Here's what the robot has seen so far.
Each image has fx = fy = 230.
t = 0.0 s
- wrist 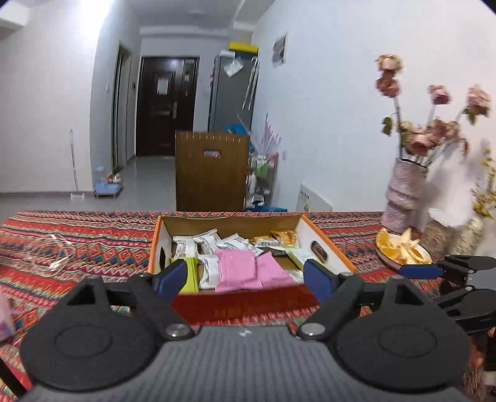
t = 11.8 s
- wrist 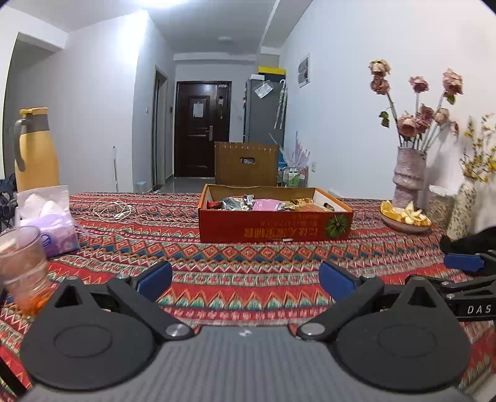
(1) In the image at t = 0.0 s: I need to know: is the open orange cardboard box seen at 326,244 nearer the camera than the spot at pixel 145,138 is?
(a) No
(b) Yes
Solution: b
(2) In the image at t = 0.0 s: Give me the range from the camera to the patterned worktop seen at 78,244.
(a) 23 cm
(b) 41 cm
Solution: b
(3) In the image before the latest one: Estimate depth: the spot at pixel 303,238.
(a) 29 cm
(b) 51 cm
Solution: b
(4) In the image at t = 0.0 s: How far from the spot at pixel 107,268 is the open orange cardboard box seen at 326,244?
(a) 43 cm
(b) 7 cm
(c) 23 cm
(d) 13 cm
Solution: a
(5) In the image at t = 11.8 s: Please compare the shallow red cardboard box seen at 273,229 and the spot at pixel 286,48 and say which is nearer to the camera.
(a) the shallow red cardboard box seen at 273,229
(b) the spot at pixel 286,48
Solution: a
